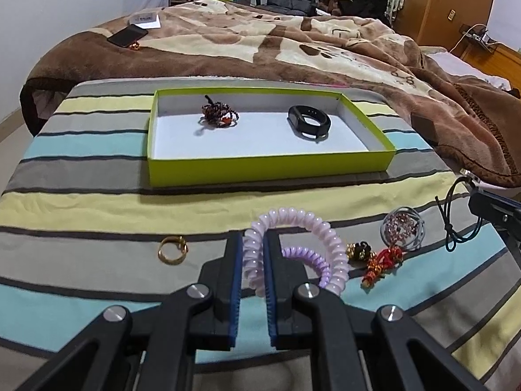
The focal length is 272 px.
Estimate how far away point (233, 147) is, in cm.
30.3
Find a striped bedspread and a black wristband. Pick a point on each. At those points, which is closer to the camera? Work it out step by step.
Striped bedspread: pixel (79, 209), depth: about 20.5 cm
Black wristband: pixel (309, 122), depth: about 36.5 cm
Comparison: 20.5 < 36.5
Answer: striped bedspread
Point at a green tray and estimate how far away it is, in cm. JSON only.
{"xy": [268, 167], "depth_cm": 25.6}
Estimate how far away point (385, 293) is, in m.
0.184
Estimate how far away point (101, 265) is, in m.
0.171
